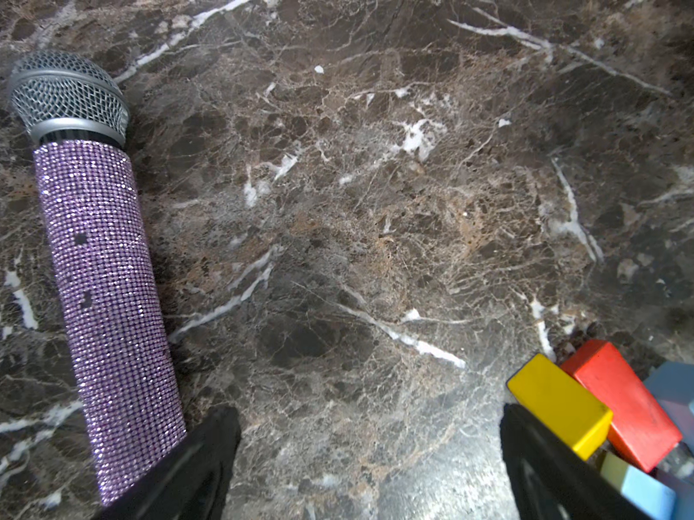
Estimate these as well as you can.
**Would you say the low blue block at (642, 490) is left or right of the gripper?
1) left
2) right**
2) right

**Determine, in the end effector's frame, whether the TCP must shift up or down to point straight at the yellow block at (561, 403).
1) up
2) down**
2) down

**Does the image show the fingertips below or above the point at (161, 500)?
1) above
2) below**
1) above

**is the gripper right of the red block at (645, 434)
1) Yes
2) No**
2) No

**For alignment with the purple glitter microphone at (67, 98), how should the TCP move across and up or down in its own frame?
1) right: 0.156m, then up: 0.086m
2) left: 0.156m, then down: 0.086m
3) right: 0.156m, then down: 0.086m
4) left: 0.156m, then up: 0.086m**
4) left: 0.156m, then up: 0.086m

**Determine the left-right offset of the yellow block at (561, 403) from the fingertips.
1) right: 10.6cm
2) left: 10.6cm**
1) right: 10.6cm

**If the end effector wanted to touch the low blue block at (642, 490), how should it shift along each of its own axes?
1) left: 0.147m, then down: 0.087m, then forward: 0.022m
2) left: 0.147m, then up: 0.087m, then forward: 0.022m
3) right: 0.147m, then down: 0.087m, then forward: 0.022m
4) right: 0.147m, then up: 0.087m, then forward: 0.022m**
3) right: 0.147m, then down: 0.087m, then forward: 0.022m

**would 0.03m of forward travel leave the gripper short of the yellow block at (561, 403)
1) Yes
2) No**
1) Yes

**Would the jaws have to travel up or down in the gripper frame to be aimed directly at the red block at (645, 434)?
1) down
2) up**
1) down

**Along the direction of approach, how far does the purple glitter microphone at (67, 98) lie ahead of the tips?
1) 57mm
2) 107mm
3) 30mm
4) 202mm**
2) 107mm

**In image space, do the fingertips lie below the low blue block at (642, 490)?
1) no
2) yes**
1) no

